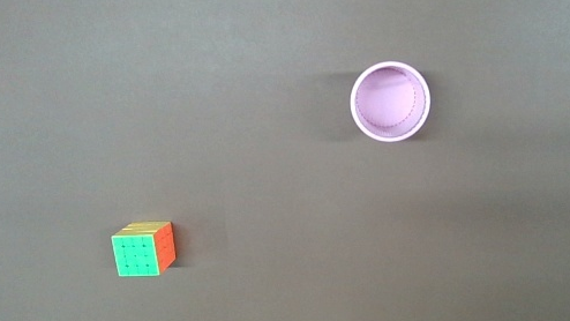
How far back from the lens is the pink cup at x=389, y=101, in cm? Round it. ~59 cm
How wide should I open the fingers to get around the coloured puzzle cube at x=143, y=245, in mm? ~80 mm
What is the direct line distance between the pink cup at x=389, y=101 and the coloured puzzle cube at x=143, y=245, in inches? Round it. ~15 in
